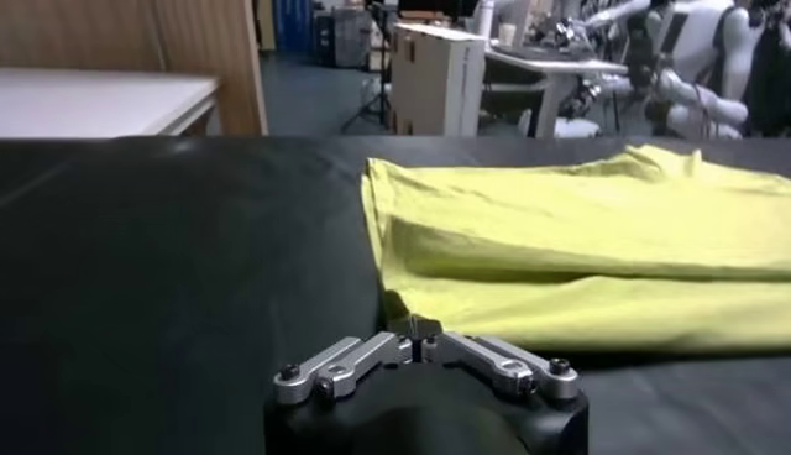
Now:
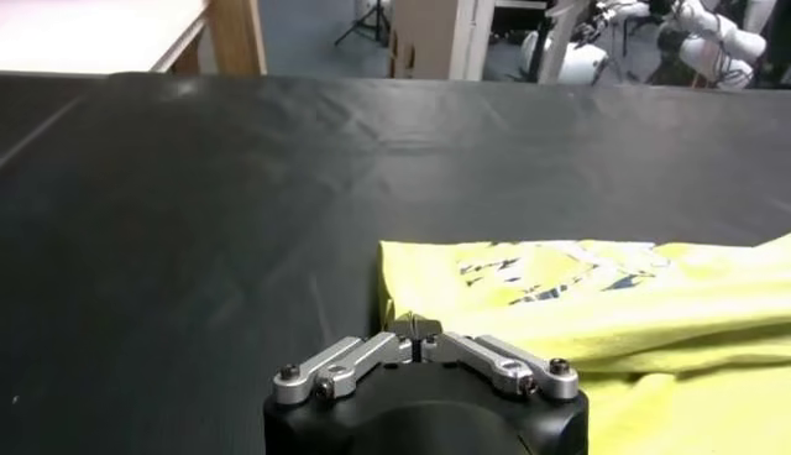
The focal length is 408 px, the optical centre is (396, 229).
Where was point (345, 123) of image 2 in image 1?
[328, 171]
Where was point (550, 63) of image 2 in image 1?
[542, 131]
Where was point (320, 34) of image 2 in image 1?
[329, 119]
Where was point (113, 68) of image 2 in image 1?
[117, 132]
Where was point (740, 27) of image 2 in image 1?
[720, 96]
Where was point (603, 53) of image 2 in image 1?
[596, 127]
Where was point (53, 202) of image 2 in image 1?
[33, 240]
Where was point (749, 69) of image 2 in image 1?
[737, 134]
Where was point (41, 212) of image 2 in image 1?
[18, 248]
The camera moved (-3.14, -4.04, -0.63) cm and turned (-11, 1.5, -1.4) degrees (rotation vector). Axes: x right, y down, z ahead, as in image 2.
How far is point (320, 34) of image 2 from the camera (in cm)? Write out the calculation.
Match in image 1: (329, 119)
Lens distortion: small
Corrected for the turn = (329, 119) rotated by (11, -1.5, 1.4) degrees = (316, 27)
Shift in y = 27 - 34 = -7 px, too small to triangulate
Depth by eye ≈ 334.4 cm
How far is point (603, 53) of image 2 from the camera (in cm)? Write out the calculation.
Match in image 1: (596, 127)
Lens distortion: small
Corrected for the turn = (596, 127) rotated by (11, -1.5, 1.4) degrees = (600, 46)
Shift in y = 46 - 53 = -7 px, too small to triangulate
Depth by eye ≈ 267.2 cm
